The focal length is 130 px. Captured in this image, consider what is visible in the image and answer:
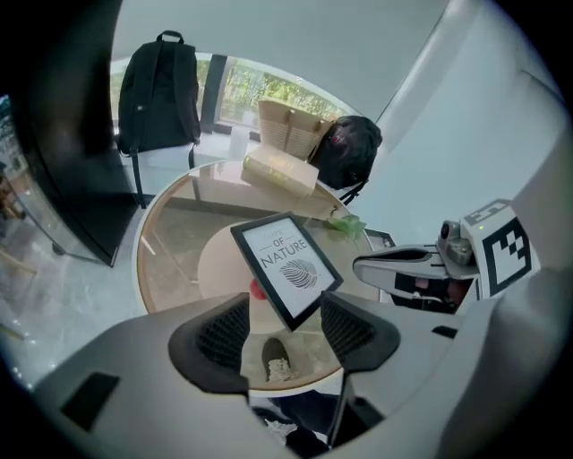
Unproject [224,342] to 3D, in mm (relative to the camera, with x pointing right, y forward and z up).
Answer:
(-44, 74, -82)

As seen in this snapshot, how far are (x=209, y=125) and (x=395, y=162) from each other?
1.14 meters

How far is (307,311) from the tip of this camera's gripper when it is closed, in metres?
0.15

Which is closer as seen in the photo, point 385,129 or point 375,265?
point 375,265

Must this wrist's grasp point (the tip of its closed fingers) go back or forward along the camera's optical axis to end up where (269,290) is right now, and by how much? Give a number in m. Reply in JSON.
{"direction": "forward", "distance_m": 0.107}

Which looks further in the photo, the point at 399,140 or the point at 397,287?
the point at 399,140

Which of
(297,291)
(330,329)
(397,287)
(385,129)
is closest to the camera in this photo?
(330,329)

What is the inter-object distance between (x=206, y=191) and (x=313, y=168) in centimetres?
38.5

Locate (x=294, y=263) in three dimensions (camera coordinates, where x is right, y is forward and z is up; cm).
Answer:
(1.5, 26.6, -7.0)

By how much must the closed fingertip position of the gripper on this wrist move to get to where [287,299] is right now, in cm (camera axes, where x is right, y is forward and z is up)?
(-0.5, 11.0, -7.2)

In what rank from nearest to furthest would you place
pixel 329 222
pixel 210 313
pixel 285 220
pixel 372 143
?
pixel 210 313, pixel 285 220, pixel 329 222, pixel 372 143

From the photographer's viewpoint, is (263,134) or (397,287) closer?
(397,287)

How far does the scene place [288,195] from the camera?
1.401 ft

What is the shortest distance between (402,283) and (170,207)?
441 mm

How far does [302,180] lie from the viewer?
15.74 inches

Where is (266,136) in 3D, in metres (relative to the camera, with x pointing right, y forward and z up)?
(-0.094, 0.564, 0.428)

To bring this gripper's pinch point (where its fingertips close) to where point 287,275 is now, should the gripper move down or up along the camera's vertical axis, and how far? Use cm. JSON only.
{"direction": "down", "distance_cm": 3.6}

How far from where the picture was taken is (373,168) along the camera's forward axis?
0.74 metres

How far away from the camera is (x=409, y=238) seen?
1.28m

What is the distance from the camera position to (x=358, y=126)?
19.52 inches

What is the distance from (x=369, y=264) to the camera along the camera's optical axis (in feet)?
0.48

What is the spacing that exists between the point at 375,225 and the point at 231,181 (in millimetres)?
1412

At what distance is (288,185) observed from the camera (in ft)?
1.32

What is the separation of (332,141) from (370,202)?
2.016ft

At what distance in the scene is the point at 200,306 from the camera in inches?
3.03

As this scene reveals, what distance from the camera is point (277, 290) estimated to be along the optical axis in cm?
22.1

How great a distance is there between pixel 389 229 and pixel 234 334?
181.8 cm
